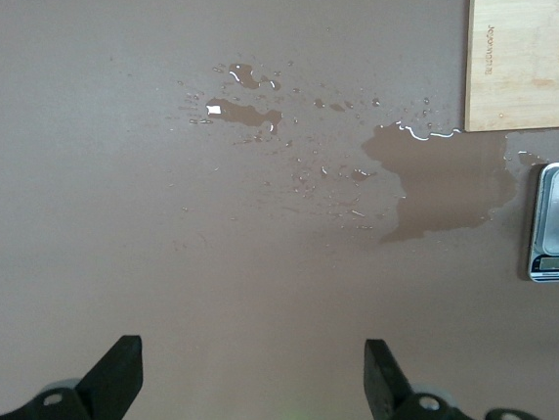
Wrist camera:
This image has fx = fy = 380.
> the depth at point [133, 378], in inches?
5.6 inches
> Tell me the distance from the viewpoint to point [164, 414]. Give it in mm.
693 millimeters
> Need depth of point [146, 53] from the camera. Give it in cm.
56.9 centimeters
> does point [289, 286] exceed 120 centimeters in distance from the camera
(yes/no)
No
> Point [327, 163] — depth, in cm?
61.3 centimeters
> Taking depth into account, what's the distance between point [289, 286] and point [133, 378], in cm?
52.1 centimeters
